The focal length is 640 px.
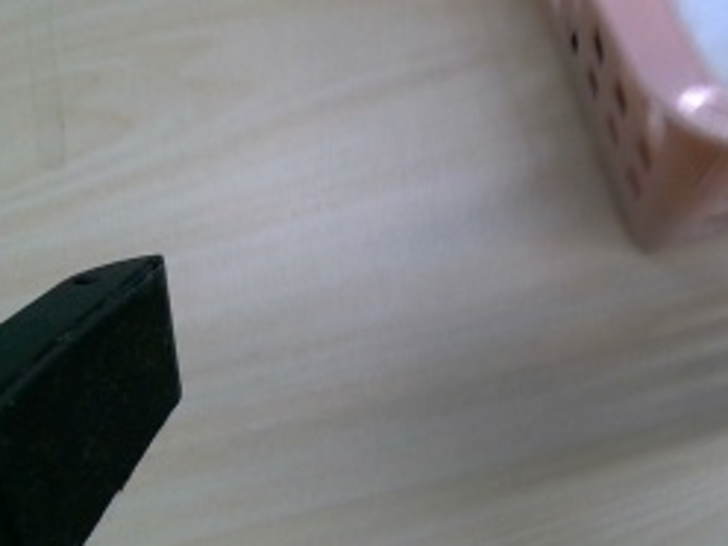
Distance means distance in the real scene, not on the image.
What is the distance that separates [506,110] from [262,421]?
0.115 meters

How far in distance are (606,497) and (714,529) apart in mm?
27

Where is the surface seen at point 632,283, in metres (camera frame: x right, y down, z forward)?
(0.074, 0.003, 0.167)

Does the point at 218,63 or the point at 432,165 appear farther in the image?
the point at 218,63

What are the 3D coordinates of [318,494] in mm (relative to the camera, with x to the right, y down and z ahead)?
(-11, 59, 170)

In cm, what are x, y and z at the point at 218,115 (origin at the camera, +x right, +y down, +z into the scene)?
(-4.5, -5.0, 21.1)

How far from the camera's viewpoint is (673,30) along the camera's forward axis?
0.095 metres

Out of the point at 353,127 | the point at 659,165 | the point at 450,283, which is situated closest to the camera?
the point at 659,165

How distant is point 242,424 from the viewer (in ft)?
0.592

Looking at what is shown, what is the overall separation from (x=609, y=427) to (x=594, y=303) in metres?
0.033

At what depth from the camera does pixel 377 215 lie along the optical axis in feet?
0.620

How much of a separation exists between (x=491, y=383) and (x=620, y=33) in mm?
98

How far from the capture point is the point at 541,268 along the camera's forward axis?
6.83 inches

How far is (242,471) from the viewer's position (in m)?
0.177

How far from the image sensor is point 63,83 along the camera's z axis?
0.748ft

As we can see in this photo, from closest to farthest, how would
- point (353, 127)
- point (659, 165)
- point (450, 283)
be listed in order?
1. point (659, 165)
2. point (450, 283)
3. point (353, 127)

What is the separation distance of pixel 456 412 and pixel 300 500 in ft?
0.155

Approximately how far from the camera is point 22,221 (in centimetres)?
21.5

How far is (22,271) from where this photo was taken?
0.687ft

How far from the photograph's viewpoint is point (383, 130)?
0.644 feet

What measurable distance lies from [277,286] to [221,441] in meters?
0.046

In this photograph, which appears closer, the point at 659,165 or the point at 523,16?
the point at 659,165

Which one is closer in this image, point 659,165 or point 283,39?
point 659,165
